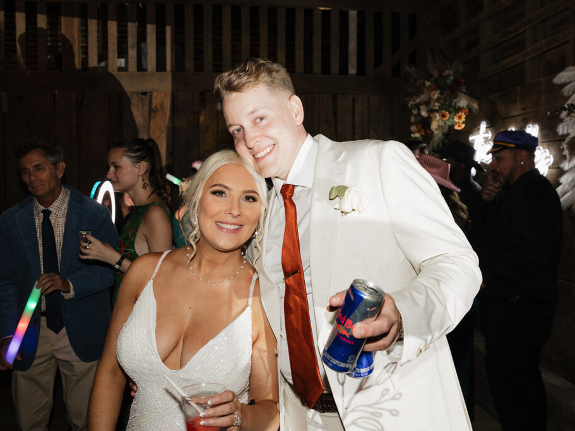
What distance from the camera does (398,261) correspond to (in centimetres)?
157

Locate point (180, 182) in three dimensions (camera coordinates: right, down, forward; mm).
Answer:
(-1068, -333, 4779)

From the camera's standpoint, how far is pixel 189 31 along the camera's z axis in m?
5.39

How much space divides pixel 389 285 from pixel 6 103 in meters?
5.14

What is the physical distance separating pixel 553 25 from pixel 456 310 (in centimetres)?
329

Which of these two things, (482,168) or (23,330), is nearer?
(23,330)

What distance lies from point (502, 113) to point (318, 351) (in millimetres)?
3565

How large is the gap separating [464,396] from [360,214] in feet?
8.66

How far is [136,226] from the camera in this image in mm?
3116

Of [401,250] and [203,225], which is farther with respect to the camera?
[203,225]

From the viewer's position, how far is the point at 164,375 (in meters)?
1.73

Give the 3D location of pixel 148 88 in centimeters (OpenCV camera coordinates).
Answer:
(-156, -142, 537)

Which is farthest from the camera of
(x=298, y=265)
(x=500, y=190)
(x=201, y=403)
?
(x=500, y=190)

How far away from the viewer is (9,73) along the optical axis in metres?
5.17

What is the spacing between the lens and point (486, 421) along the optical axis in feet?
13.2

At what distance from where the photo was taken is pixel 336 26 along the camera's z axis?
5.64 m

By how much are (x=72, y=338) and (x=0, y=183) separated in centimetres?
285

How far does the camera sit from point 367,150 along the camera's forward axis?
5.34ft

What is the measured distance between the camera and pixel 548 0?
12.2 feet

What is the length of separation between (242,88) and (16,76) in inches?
178

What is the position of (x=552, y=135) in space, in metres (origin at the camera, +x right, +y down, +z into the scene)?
(1.98, -0.60, 3.64)

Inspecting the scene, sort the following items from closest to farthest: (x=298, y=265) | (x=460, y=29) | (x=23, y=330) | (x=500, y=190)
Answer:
(x=298, y=265) → (x=23, y=330) → (x=500, y=190) → (x=460, y=29)

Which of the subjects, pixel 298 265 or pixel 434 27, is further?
pixel 434 27
